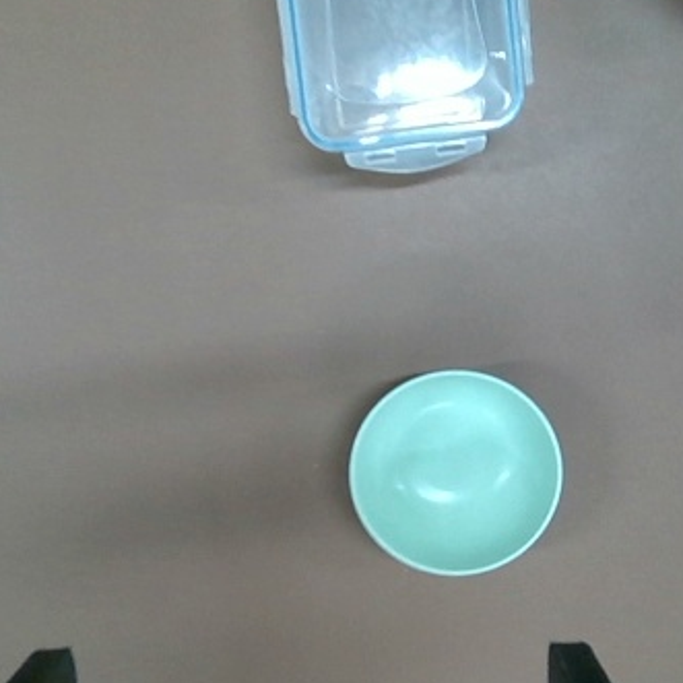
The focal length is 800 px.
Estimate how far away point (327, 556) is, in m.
0.573
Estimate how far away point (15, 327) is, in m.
0.558
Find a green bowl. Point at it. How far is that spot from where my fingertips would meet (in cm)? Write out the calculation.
Where the fingertips would meet: at (313, 659), depth ≈ 16.4 cm
Green bowl: at (454, 477), depth ≈ 55.1 cm
Forward = object depth − fingertip depth = 55.1 − 16.4 = 38.7 cm
Right of the fingertips ≈ 7.2 cm
Down from the fingertips ≈ 1.5 cm
Distance = √(forward² + right² + down²) = √(38.7² + 7.2² + 1.5²) = 39.4 cm
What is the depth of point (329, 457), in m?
0.561
